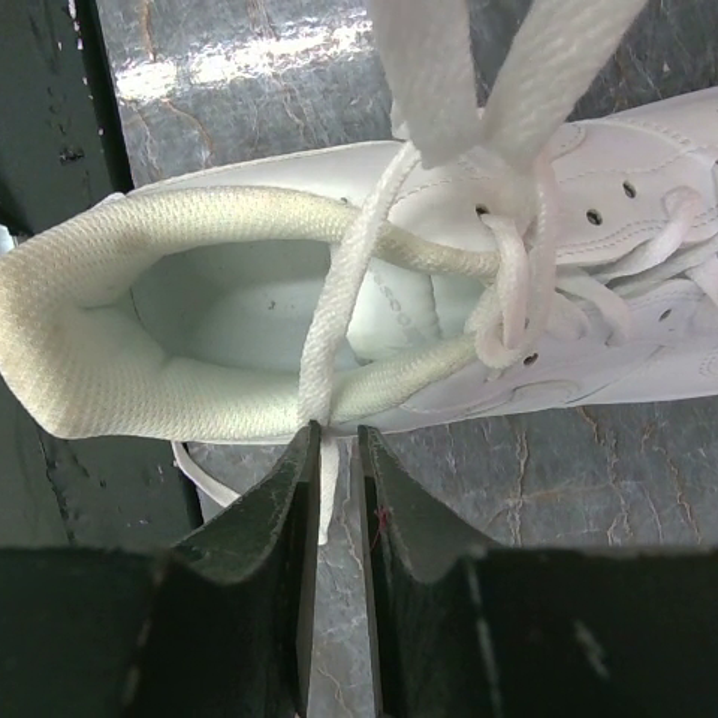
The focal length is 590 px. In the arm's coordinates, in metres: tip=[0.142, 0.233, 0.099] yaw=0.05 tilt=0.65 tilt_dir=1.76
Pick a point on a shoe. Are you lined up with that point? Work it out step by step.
Shoe: at (630, 255)
Spot straight below the gripper: (339, 442)
Offset right in the image ≈ 0.063 m
Offset up in the image ≈ 0.048 m
Image right, in the arm's axes = (cos(yaw), sin(yaw)) = (cos(0.05), sin(0.05)) = (0.999, 0.050)
Image up, in the arm's axes = (-sin(yaw), cos(yaw)) = (-0.050, 0.999)
Move = offset right × image right + offset up × image up = 0.063 × (0.999, 0.050) + 0.048 × (-0.050, 0.999) = (0.061, 0.051) m
Target = tip + move = (0.142, 0.233) + (0.061, 0.051) = (0.203, 0.284) m
Distance to move = √(0.061² + 0.051²) = 0.080 m
Lined up (within 0.02 m)? 0.080 ≥ 0.02, so no
